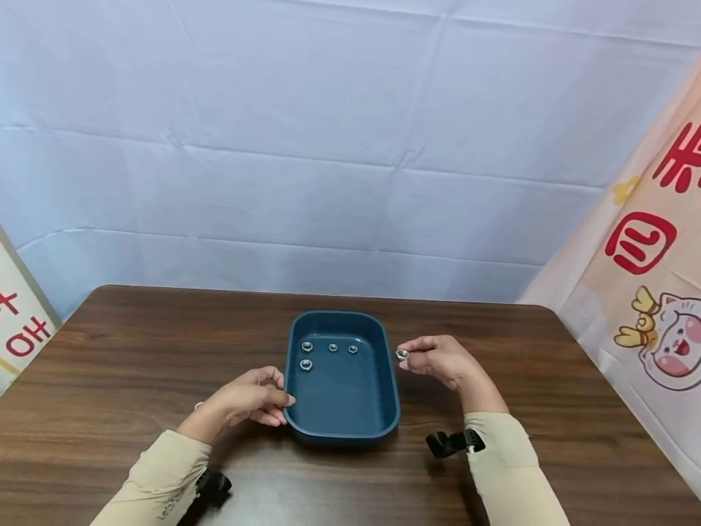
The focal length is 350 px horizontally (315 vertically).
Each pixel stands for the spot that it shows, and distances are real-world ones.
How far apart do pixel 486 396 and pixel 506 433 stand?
0.149 ft

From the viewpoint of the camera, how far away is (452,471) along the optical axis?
494 millimetres

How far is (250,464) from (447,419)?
0.303 metres

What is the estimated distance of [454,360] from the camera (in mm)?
485

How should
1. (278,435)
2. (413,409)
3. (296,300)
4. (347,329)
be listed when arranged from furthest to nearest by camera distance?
(296,300)
(347,329)
(413,409)
(278,435)

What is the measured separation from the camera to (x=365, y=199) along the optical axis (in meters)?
0.612

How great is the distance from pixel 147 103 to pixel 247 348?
1.551 ft

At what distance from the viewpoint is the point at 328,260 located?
2.322ft

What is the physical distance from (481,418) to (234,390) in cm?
30.5

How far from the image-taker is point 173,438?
1.242 feet

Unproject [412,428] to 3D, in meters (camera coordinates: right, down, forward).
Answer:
(0.094, 0.280, 0.544)

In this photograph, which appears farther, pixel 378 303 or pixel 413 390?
pixel 378 303

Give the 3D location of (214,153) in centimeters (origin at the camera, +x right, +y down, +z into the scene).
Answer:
(-21.6, -19.3, 53.8)

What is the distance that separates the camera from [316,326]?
0.652 meters

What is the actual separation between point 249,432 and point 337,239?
0.389m

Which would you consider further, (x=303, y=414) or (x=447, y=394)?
(x=447, y=394)

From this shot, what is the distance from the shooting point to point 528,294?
801 mm

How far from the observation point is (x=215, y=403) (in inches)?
16.28

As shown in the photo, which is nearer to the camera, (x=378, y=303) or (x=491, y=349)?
(x=491, y=349)

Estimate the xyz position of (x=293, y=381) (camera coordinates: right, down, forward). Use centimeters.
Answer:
(-9.7, 22.0, 58.1)

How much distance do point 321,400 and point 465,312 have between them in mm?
413

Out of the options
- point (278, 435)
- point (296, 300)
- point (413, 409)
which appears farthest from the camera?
point (296, 300)

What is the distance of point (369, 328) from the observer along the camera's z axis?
66.1cm
